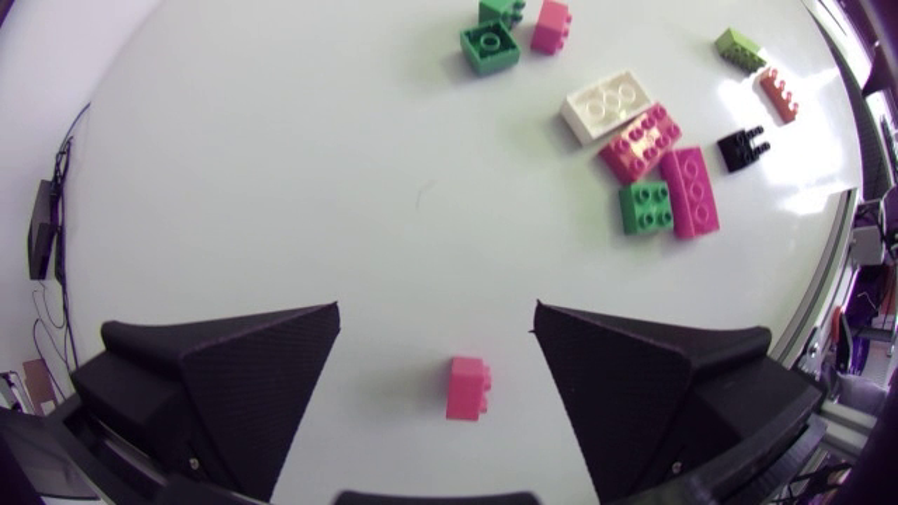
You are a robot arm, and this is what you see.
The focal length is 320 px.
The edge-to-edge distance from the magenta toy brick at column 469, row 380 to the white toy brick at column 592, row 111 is 0.147 meters.
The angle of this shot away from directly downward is 3°.
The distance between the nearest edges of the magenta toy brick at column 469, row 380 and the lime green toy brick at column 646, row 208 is 0.121 meters.
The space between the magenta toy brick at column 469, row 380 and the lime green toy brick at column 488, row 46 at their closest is 0.185 meters.
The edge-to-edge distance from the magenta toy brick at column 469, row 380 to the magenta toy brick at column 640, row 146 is 0.142 meters.
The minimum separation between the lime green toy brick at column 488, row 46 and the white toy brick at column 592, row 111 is 0.043 meters.
